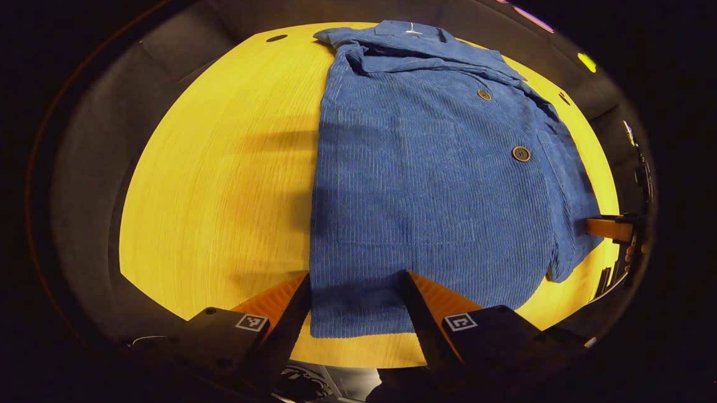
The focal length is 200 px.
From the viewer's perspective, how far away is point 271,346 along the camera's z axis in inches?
2.41

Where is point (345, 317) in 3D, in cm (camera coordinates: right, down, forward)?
(-1.0, 10.4, 13.5)

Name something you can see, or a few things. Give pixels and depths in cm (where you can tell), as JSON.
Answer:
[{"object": "yellow wooden tabletop", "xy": [216, 185]}, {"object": "blue corduroy shirt", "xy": [430, 185], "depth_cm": 16.6}]

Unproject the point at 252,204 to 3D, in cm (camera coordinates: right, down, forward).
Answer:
(-9.8, 0.2, 16.7)

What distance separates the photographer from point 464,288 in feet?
0.460

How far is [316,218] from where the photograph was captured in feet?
0.520

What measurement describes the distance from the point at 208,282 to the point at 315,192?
15.9cm

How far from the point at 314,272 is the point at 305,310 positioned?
0.115ft

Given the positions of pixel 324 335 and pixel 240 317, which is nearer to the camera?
pixel 240 317

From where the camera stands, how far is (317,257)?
14.7cm

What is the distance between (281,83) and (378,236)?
0.249 m

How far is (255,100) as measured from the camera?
0.672 ft

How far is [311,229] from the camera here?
0.512ft

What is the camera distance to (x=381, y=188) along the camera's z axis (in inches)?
6.46

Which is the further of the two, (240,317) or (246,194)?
(246,194)

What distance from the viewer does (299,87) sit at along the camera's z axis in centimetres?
20.7

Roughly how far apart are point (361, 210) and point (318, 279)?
0.071m

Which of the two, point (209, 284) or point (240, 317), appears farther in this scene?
point (209, 284)
